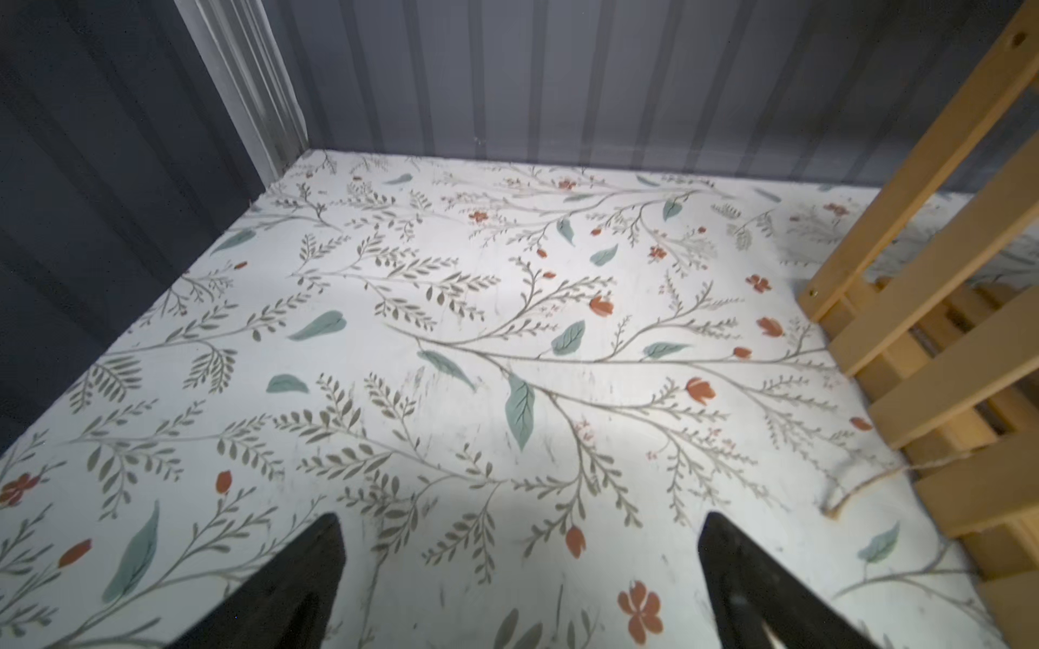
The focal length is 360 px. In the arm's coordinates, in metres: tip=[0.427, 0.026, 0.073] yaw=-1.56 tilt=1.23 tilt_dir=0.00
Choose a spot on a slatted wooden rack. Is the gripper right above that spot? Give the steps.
Slatted wooden rack: at (950, 359)
Spot straight below the gripper: (515, 582)
Error right in the image ≈ 0.183 m
Error up in the image ≈ 0.066 m
Image right, in the arm's axes = (cos(yaw), sin(yaw)) = (cos(-1.56), sin(-1.56)) = (0.011, -1.000)
Image up, in the arm's axes = (-sin(yaw), cos(yaw)) = (1.000, 0.011)
Move = error right × image right + error up × image up = 0.183 × (0.011, -1.000) + 0.066 × (1.000, 0.011) = (0.068, -0.182) m
Goal = tip + move = (0.427, 0.026) + (0.068, -0.182) = (0.495, -0.156) m
Length of the move = √(0.068² + (-0.182)²) = 0.194 m
Lined up (within 0.02 m)? 0.194 ≥ 0.02, so no
